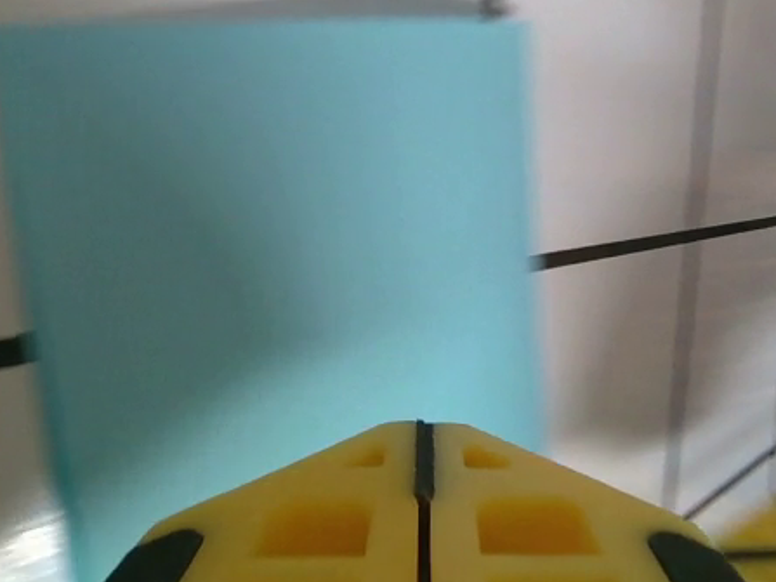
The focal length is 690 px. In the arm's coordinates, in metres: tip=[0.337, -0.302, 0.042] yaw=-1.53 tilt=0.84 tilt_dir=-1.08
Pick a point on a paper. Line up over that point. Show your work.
Paper: at (280, 289)
Going straight down, the gripper lands at: (291, 390)
Gap right in the image ≈ -0.001 m
Gap up in the image ≈ 0.017 m
Image right, in the arm's axes = (cos(yaw), sin(yaw)) = (cos(-1.53), sin(-1.53)) = (0.041, -0.999)
Image up, in the arm's axes = (-sin(yaw), cos(yaw)) = (0.999, 0.041)
Move = gap right · image right + gap up · image up = -0.001 · (0.041, -0.999) + 0.017 · (0.999, 0.041) = (0.017, 0.002) m
Target = tip + move = (0.337, -0.302) + (0.017, 0.002) = (0.354, -0.300) m
Length of the move = √(0.017² + 0.002²) = 0.017 m
Lined up already (within 0.02 m)? 0.017 < 0.02, so yes
